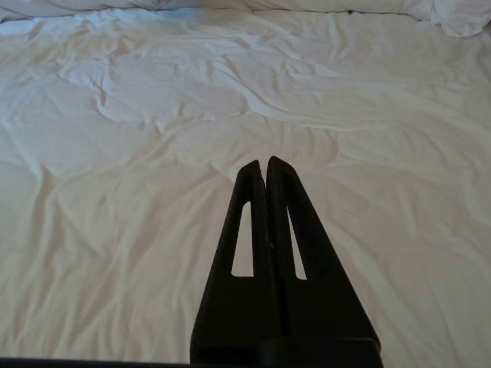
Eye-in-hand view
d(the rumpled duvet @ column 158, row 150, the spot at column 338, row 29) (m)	0.67
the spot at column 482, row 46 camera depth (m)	0.87
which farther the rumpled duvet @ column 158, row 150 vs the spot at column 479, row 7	spot at column 479, row 7
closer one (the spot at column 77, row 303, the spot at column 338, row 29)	spot at column 77, row 303
